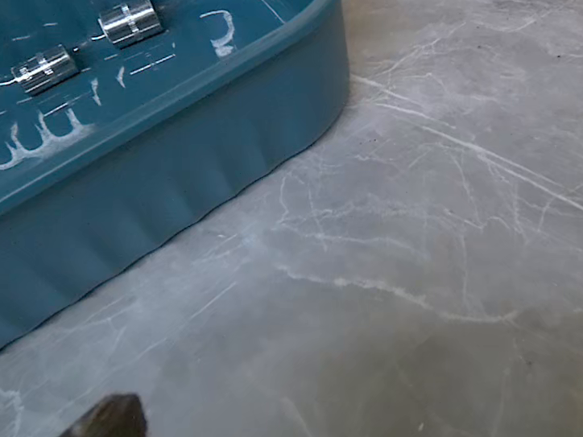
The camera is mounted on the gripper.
> Please give distance of pixel (118, 228) from pixel (469, 250). (in metres) Just the number.
0.122
> Please give distance of pixel (411, 268) from pixel (556, 86). (in metres) Just the number.
0.107
> Please give distance of pixel (260, 317) from pixel (178, 262). (in metres) Just the number.
0.042
> Find the depth of pixel (260, 317). (in metres) Just the number.
0.200
> What's the range from the camera to pixel (411, 268) in metres? Just the number.
0.195
> Tell me the distance between the camera and pixel (214, 237). (in metres) Just the number.
0.225
> pixel (469, 250) further from lens than pixel (556, 86)
nope
> Camera-to-pixel (178, 262) range in metres? Just the number.
0.223
